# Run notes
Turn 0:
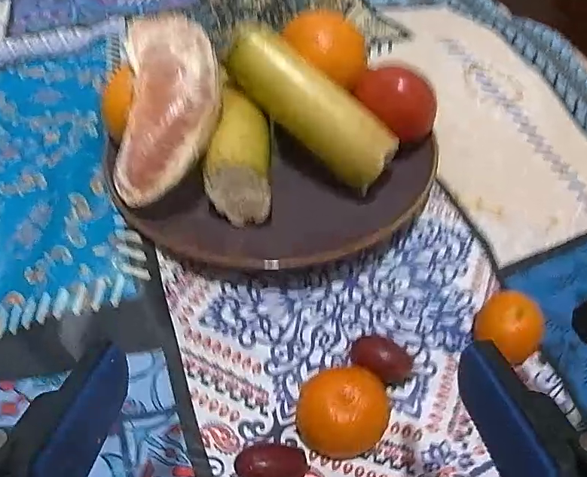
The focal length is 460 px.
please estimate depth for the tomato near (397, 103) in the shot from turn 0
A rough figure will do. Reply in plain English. Maybe 24 cm.
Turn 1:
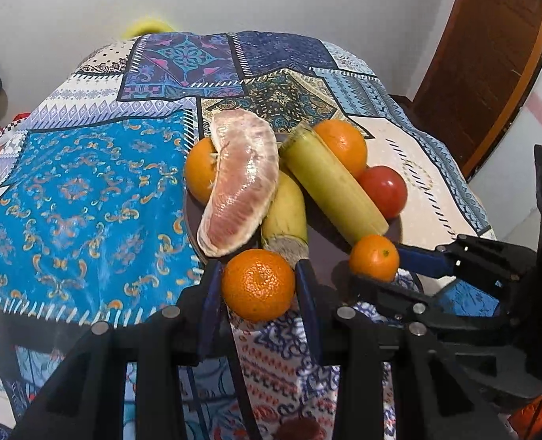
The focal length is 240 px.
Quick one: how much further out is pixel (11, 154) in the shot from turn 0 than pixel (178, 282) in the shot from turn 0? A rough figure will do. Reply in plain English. I'd say 4 cm.
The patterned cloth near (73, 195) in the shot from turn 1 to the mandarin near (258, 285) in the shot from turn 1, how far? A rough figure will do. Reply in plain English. About 19 cm apart.
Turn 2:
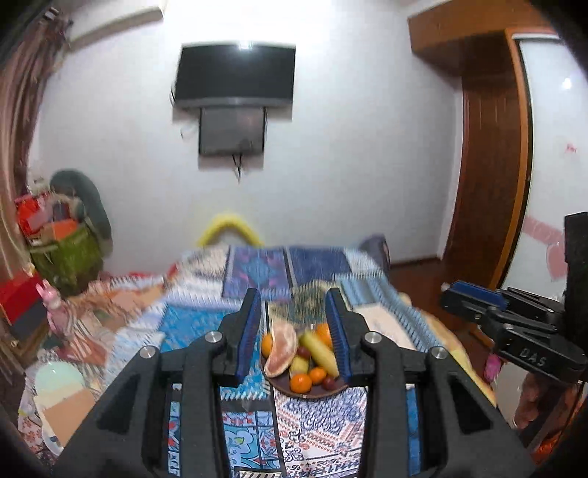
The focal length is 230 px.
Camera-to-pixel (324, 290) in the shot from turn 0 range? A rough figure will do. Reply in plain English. About 22 cm.
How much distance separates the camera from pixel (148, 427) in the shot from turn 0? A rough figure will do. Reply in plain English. Roughly 18 cm.
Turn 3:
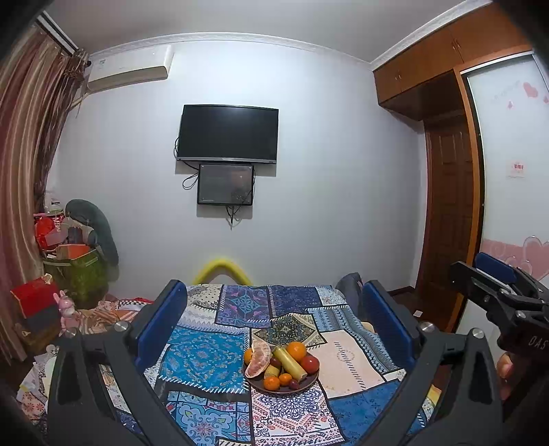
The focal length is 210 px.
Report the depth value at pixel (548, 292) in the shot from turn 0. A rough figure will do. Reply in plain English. 23 cm from the camera.
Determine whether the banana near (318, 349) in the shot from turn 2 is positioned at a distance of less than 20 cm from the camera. no
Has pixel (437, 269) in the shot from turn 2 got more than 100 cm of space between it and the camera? yes
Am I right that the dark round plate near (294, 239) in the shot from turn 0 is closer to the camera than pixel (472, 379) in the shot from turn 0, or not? no
